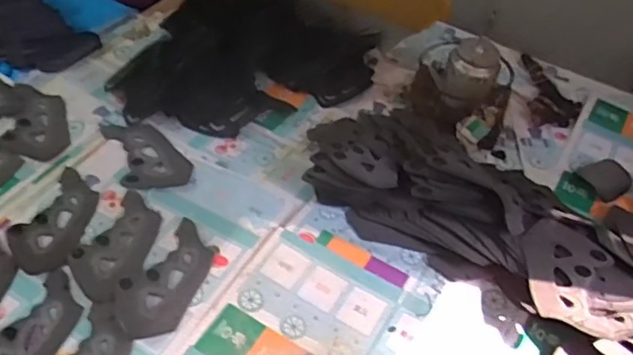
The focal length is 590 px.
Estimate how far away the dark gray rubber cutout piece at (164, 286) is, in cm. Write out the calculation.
Edge pixels: (124, 333), (213, 248)
Physical size ≈ 19.3 cm
Size in pixels = √((213 - 124)² + (333 - 248)²) = 123 px
Distance from the camera = focal length · physical size / size in pixels = 590 · 19.3 / 123 = 92.6 cm
